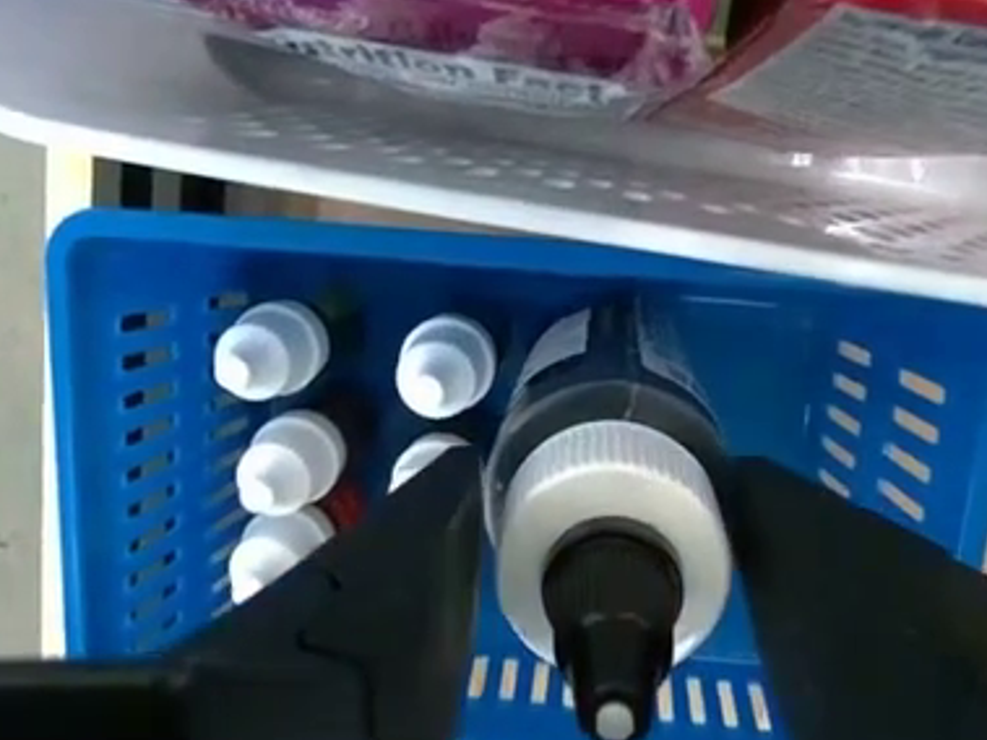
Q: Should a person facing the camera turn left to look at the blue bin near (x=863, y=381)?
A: yes
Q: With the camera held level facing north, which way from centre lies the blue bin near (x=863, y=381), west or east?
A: east
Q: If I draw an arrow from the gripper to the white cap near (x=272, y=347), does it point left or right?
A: left
